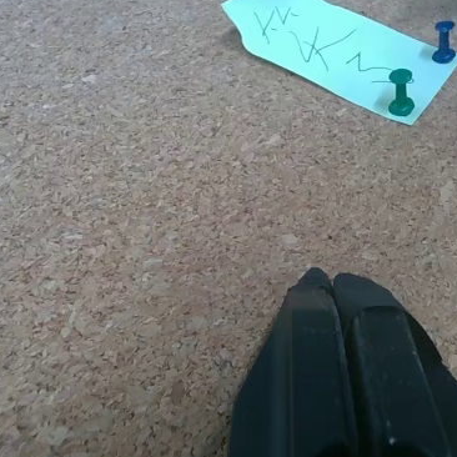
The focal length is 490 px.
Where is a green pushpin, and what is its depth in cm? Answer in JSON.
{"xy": [401, 105], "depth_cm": 14.9}
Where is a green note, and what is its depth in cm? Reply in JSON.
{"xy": [343, 51], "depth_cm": 16.8}
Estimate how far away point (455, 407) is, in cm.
6.5
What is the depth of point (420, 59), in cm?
17.0
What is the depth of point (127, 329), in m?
0.10
